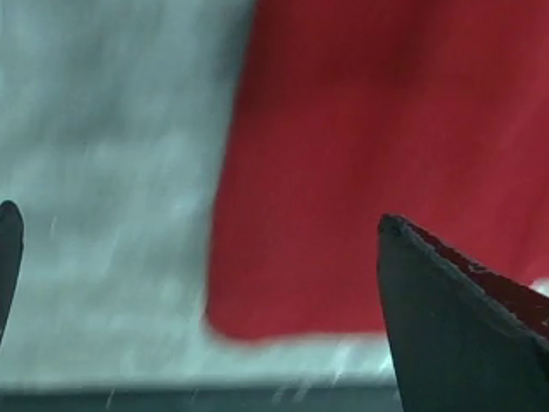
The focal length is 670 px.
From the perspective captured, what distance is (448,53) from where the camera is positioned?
19.8cm

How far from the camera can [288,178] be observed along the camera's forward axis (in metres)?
0.22

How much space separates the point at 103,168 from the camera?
0.20 meters

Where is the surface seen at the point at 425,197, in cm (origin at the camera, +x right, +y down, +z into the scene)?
(5.2, -0.3, 23.8)

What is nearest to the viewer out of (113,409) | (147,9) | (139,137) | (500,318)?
(500,318)

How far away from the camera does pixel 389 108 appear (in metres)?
0.21

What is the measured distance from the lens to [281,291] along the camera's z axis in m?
0.25

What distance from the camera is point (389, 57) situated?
0.636 ft

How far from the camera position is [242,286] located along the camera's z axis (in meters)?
0.24

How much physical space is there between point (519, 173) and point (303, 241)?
8.0cm

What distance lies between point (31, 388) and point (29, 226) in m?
0.08

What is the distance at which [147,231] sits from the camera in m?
0.22

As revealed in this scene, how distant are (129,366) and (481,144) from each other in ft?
0.50

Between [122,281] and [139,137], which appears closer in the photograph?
[139,137]

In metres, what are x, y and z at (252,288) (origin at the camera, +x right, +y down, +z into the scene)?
(-0.008, 0.029, 0.247)

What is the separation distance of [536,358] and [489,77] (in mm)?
148

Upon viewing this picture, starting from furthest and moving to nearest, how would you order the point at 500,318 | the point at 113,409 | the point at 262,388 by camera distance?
1. the point at 262,388
2. the point at 113,409
3. the point at 500,318

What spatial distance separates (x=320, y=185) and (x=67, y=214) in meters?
0.08

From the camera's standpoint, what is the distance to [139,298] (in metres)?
0.24

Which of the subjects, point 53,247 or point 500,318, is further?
point 53,247

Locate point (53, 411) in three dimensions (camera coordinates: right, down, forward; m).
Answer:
(-0.087, 0.080, 0.264)
